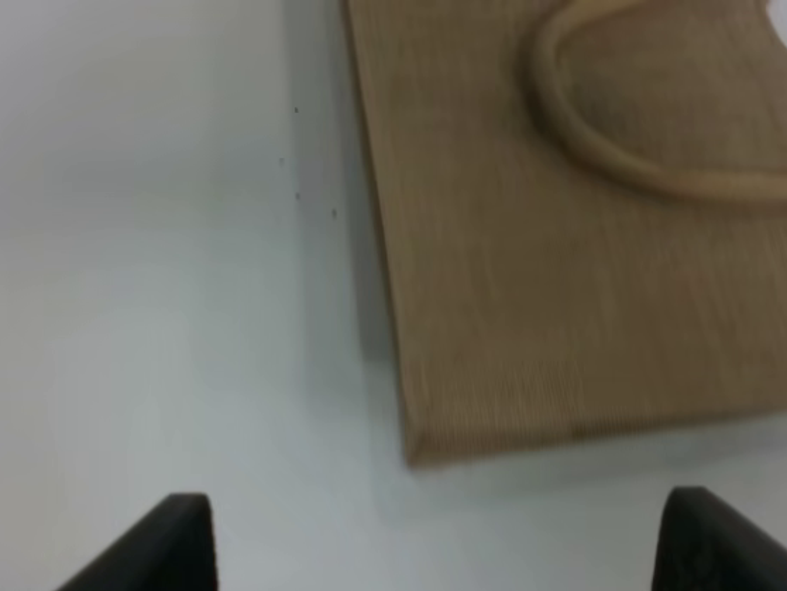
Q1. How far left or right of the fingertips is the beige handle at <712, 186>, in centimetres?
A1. right: 14.8 cm

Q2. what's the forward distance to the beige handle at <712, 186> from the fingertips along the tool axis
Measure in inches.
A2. 12.7 in

